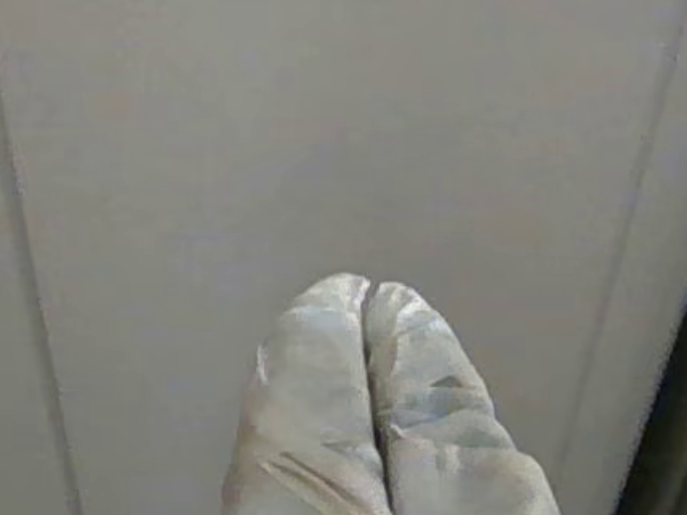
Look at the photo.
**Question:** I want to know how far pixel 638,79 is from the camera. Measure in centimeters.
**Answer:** Approximately 71.3 cm.

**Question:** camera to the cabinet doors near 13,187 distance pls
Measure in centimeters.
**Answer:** Roughly 73.0 cm from the viewpoint.

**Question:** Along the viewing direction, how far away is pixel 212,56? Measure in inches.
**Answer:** About 26.7 in from the camera.

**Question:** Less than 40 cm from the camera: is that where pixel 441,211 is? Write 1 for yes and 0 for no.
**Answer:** 0

